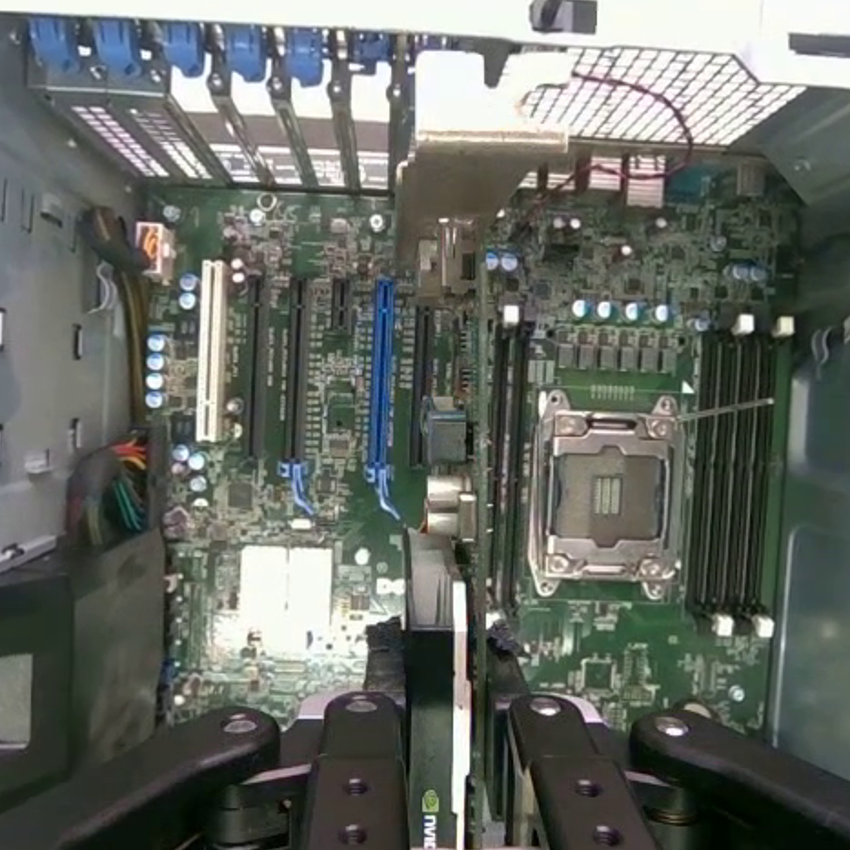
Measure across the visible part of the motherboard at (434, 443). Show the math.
Actual size ≈ 30.3 cm
Edge pixels: (172, 438), (782, 450)
Apparent size = √((782 - 172)² + (450 - 438)²) = 610 px
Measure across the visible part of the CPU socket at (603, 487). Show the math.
Actual size ≈ 8.4 cm
Edge pixels: (602, 578), (605, 411)
Apparent size = √((605 - 602)² + (578 - 411)²) = 167 px
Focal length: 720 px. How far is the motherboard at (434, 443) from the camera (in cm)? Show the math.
Depth = focal length · actual size / apparent size = 720 · 30.3 / 610 = 35.8 cm
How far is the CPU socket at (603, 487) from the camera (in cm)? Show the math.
Depth = focal length · actual size / apparent size = 720 · 8.4 / 167 = 36.2 cm
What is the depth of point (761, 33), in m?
0.218
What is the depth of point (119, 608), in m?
0.281
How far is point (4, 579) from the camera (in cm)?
22.5
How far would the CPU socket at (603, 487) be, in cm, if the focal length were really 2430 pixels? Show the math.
Depth = focal length · actual size / apparent size = 2430 · 8.4 / 167 = 122.2 cm
